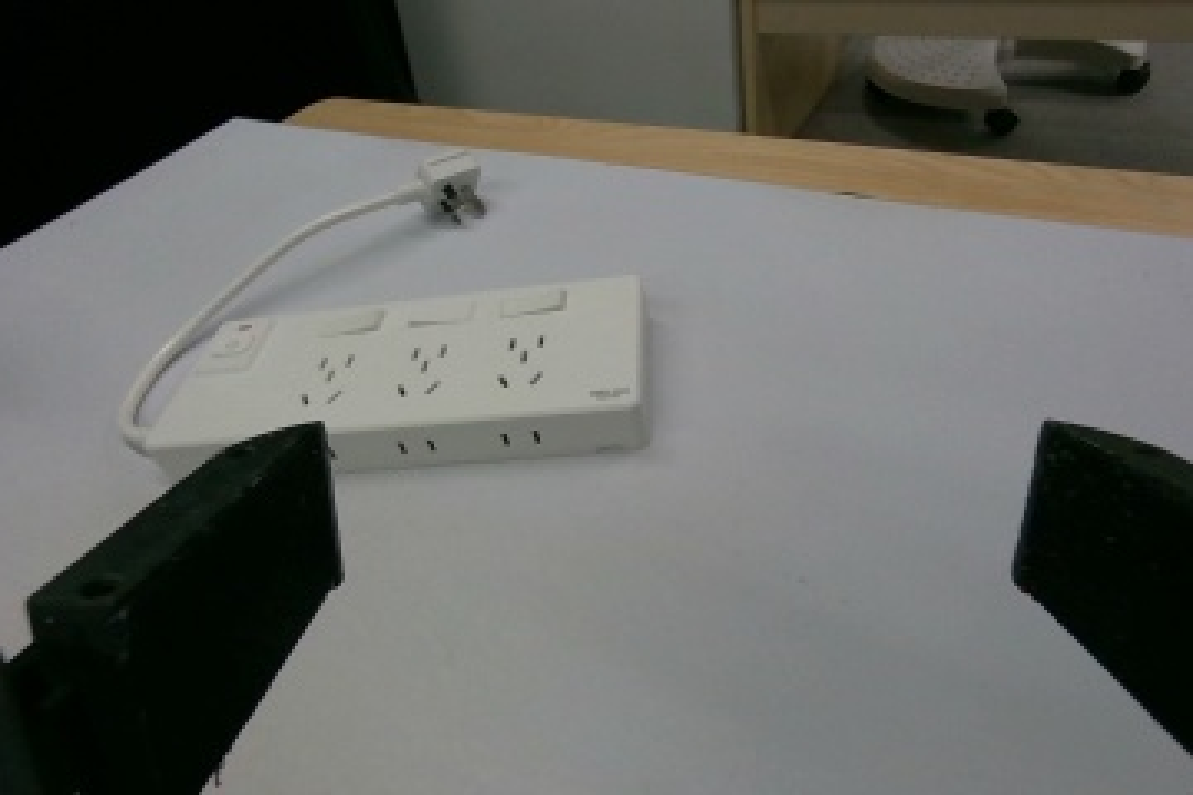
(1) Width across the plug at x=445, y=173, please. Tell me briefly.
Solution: The estimated width of the plug at x=445, y=173 is 0.033 meters.
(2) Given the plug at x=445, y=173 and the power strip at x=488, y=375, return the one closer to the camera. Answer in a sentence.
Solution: Between the plug at x=445, y=173 and the power strip at x=488, y=375, the one closer to the camera is the power strip.
